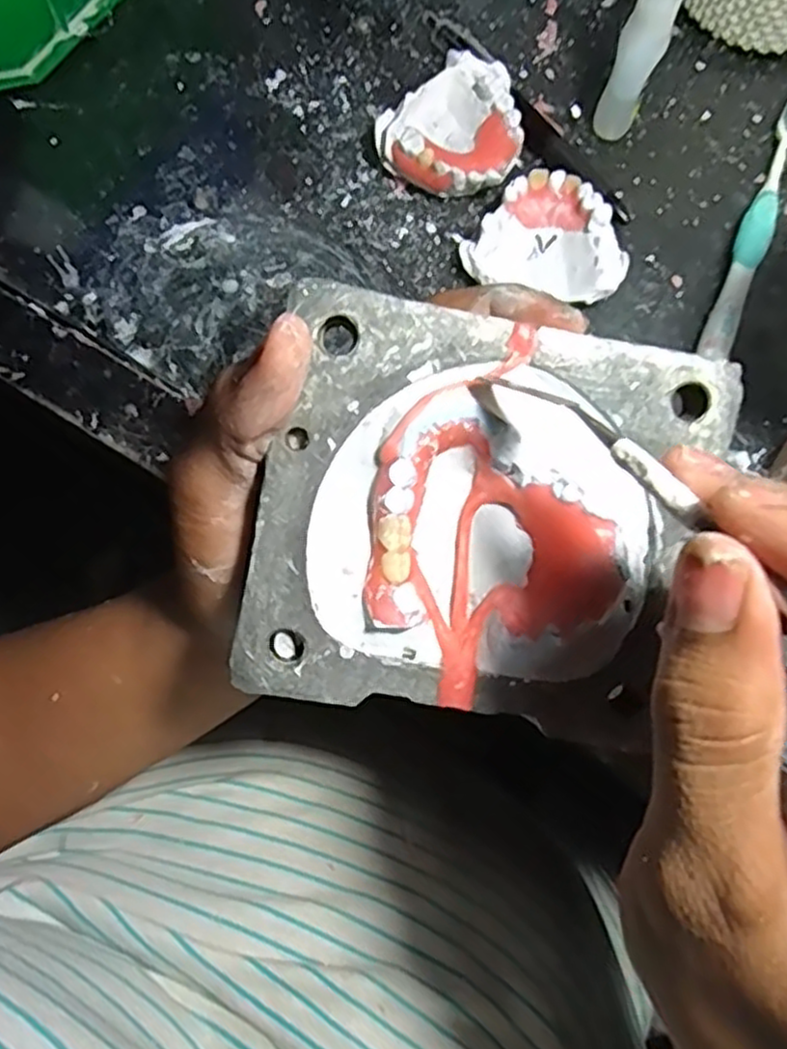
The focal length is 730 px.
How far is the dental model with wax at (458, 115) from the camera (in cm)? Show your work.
Endpoints: (374, 127), (522, 127)
Physical size ≈ 6.7 cm
Apparent size = 522 - 374 = 148 px
Distance = focal length × physical size / apparent size = 730 × 6.7 / 148 = 33.0 cm
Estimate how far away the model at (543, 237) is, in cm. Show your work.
Endpoints: (458, 254), (628, 255)
Physical size ≈ 7.4 cm
Apparent size = √((628 - 458)² + (255 - 254)²) = 170 px
Distance = focal length × physical size / apparent size = 730 × 7.4 / 170 = 31.8 cm
